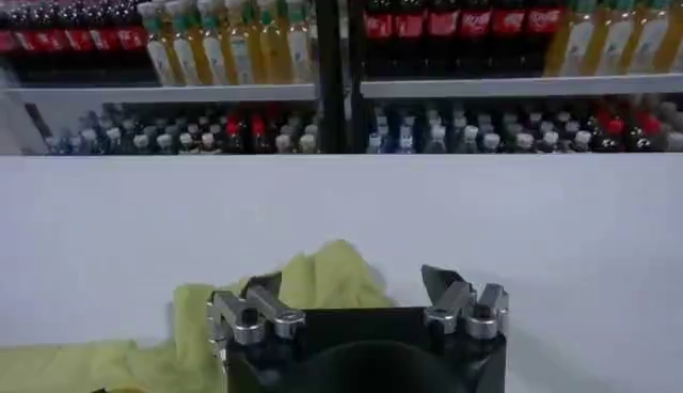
Q1. how far away is pixel (x=35, y=304) from the camera in this shot
Give it in centimetres. Leave out the unit.
A1. 24.7

Q2. Are the camera and pixel (x=139, y=330) separated by more than 30 cm?
A2. No

Q3. Tell me the distance from the viewpoint to pixel (x=490, y=257). Give it in centimetres. Leave out the unit.
A3. 26.6

Q4. For this image, determine the depth of pixel (x=664, y=303). Give it in centimetres. Leave out the unit.
A4. 22.5

